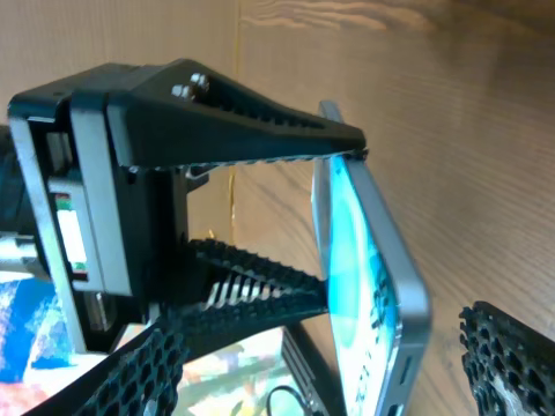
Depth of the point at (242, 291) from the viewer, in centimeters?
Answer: 18.0cm
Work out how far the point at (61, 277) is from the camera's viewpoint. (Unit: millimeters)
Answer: 127mm
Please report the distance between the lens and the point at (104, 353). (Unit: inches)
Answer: 5.9in
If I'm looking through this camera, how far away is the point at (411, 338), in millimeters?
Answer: 72mm
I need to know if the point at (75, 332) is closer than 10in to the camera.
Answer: yes
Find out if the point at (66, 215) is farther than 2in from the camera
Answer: yes
